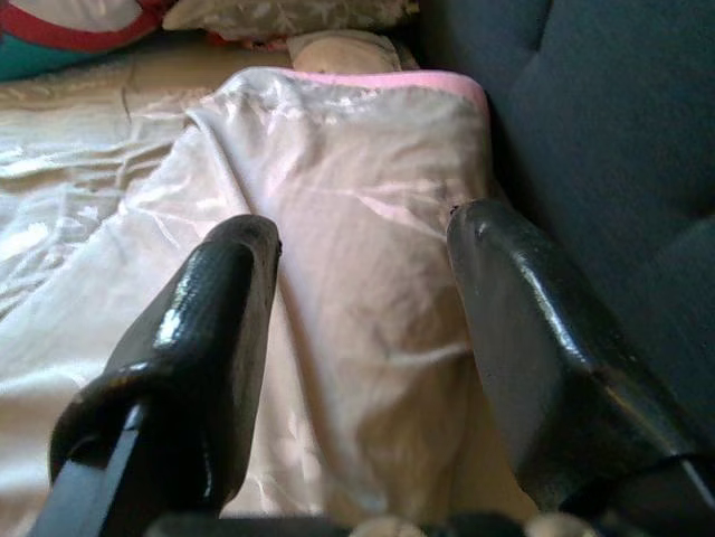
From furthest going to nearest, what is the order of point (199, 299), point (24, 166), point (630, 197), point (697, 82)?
point (24, 166) → point (630, 197) → point (697, 82) → point (199, 299)

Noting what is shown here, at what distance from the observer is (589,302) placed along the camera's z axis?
0.203 ft

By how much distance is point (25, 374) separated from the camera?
303 millimetres

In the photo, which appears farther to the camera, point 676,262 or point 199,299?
point 676,262

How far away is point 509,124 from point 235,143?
0.306 meters

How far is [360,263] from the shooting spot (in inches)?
13.43

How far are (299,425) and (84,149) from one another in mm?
618

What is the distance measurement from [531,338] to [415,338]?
9.47 inches

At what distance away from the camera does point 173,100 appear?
74.4cm

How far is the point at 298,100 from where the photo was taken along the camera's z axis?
1.705 feet

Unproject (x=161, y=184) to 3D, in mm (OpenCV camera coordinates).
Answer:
(-198, -82, 458)

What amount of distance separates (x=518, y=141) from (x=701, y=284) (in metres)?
0.255

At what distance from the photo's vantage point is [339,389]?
0.268m

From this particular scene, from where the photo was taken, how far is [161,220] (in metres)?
0.415

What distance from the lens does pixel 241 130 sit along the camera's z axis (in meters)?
0.496

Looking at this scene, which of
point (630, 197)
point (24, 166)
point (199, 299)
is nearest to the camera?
point (199, 299)

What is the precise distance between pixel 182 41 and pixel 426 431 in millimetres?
865

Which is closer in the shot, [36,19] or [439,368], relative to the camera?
[439,368]

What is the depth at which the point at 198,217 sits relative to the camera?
41.0cm

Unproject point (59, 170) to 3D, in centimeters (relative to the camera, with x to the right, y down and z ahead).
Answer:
(-42.3, -13.4, 64.0)

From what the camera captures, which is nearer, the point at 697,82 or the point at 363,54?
the point at 697,82

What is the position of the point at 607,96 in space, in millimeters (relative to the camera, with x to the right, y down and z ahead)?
(195, -130, 344)

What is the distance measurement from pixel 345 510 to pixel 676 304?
0.262 meters
